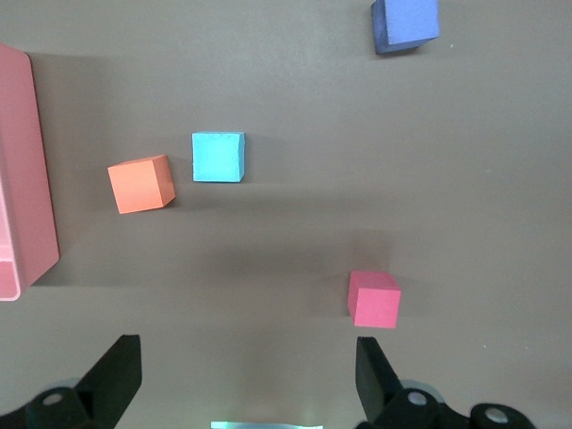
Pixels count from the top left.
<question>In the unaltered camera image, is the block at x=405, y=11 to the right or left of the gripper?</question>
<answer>right</answer>
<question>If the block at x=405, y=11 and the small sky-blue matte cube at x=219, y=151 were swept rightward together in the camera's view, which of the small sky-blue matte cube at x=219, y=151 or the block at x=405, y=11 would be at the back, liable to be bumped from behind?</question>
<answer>the small sky-blue matte cube</answer>
